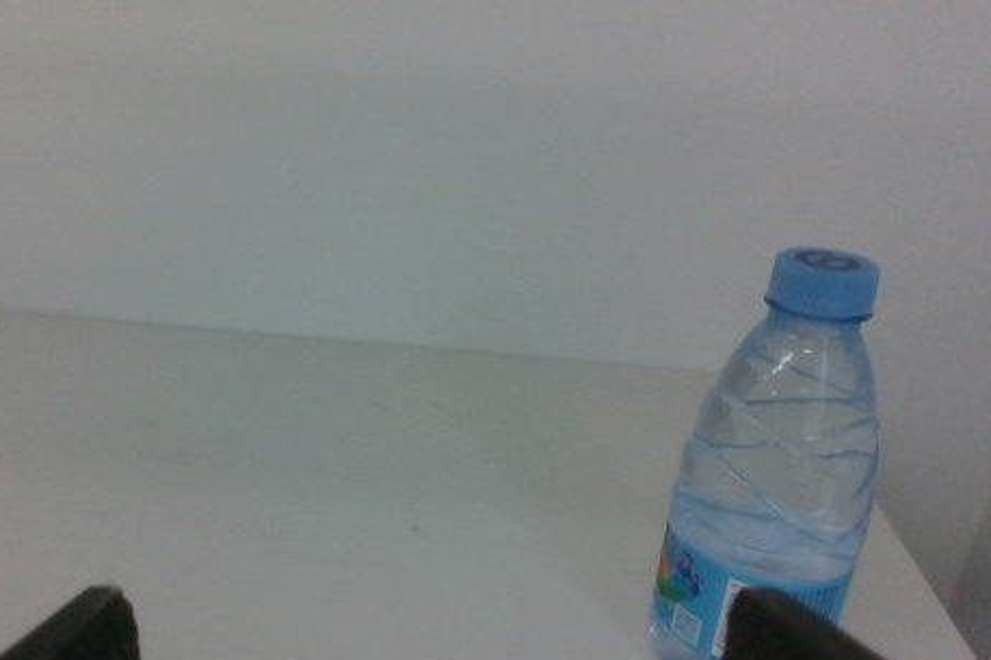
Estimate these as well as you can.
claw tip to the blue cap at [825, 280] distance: 22.5 cm.
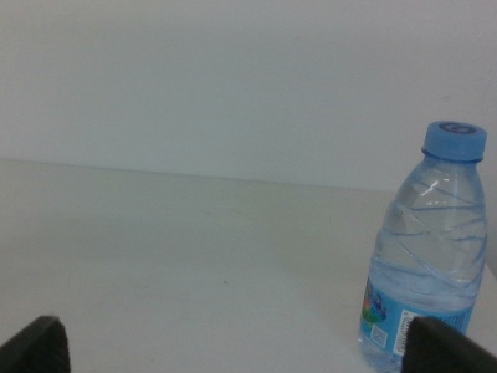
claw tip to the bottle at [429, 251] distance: 23.2 cm.
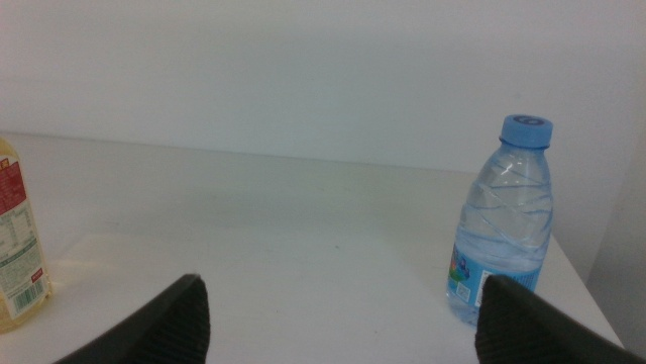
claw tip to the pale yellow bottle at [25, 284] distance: 31.4 cm.
